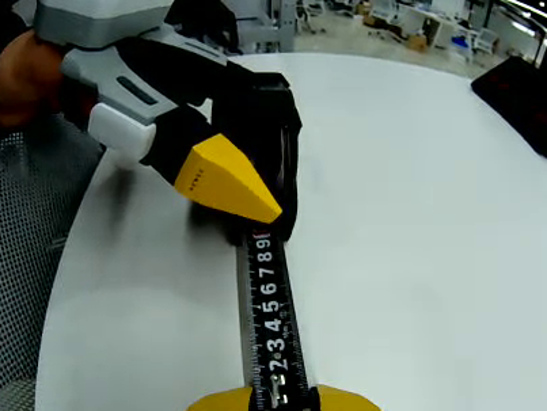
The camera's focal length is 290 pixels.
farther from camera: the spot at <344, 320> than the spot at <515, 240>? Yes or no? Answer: no
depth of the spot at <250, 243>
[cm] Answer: The camera is separated from the spot at <250, 243> by 15.6cm.
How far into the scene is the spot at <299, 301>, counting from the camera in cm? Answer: Measured from the camera, the spot at <299, 301> is 14.9cm away.
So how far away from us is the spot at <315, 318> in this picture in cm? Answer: Along the camera's viewing axis, the spot at <315, 318> is 14.3cm out.
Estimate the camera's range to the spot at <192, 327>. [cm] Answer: The distance from the camera to the spot at <192, 327> is 13.7cm.
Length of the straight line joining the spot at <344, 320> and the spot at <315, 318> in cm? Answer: The actual distance between the spot at <344, 320> and the spot at <315, 318> is close to 1.6cm.
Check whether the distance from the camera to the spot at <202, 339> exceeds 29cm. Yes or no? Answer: no
